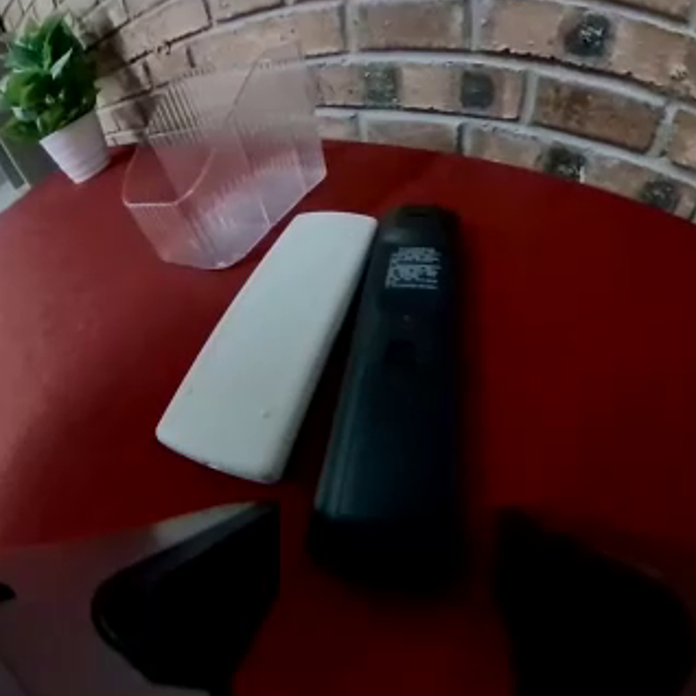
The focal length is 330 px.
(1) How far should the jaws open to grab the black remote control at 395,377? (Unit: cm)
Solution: About 4.7 cm.
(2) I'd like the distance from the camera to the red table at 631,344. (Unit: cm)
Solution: About 14.7 cm.
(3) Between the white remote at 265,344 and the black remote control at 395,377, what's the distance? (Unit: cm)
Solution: About 6.5 cm.
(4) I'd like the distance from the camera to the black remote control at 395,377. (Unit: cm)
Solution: About 12.9 cm.
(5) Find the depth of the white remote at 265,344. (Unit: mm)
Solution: About 150 mm.
